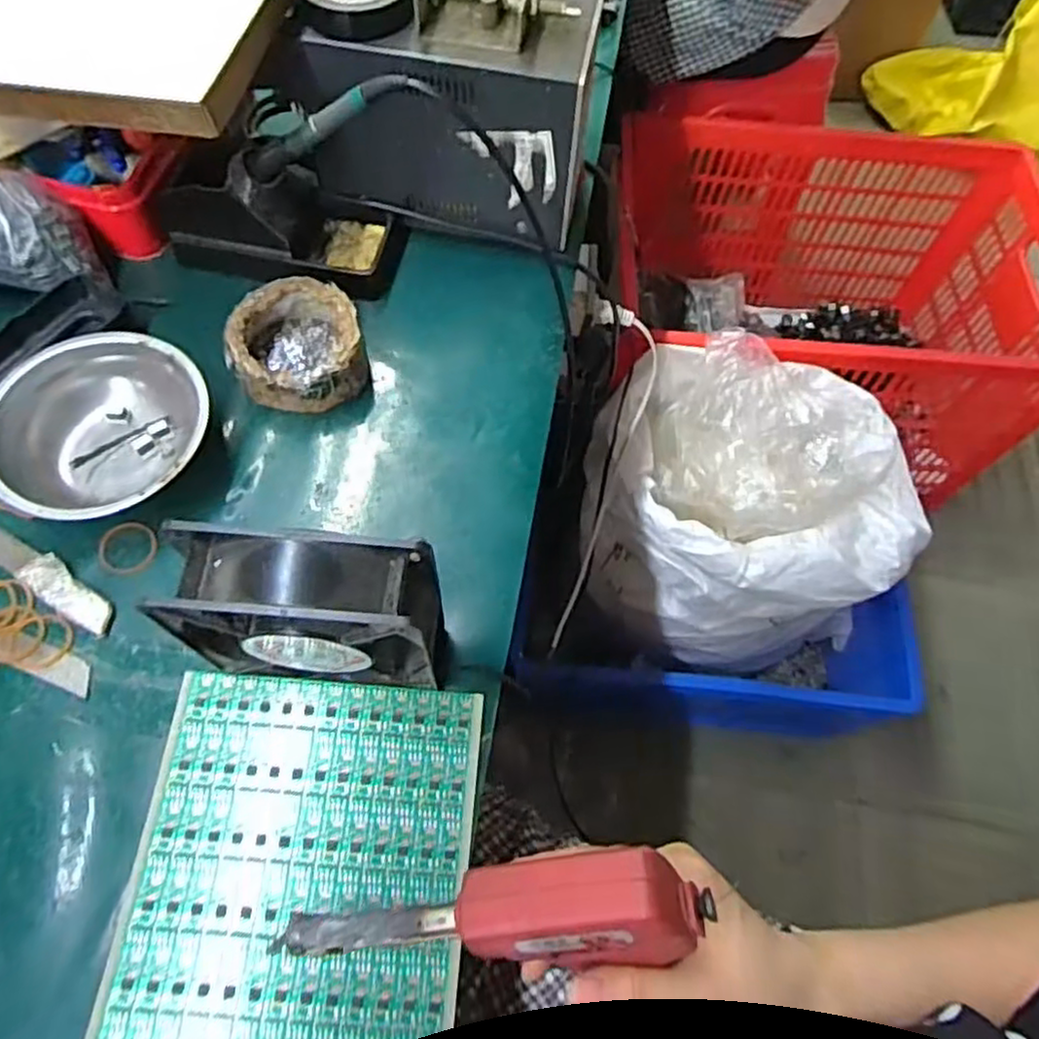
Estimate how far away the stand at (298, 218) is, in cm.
50.2
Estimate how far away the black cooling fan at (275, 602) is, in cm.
35.6
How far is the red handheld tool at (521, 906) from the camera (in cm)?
29.0
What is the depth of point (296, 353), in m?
0.453
